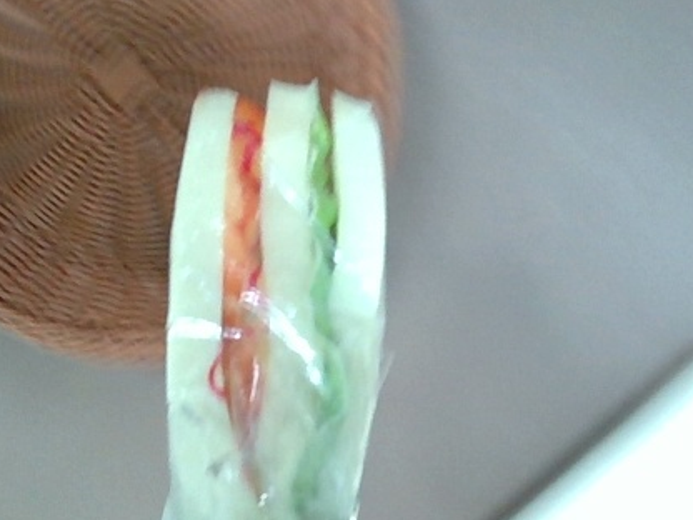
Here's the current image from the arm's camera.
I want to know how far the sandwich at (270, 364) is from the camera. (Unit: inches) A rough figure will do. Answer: 5 inches.
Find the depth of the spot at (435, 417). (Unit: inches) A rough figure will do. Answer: 16 inches.
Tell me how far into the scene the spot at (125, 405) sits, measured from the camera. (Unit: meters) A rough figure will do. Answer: 0.43 meters.
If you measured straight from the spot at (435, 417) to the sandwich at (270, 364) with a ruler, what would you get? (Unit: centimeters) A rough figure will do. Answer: 31 centimeters.
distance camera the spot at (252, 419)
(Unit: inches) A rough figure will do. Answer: 5 inches.
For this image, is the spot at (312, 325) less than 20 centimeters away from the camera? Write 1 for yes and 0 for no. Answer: 1
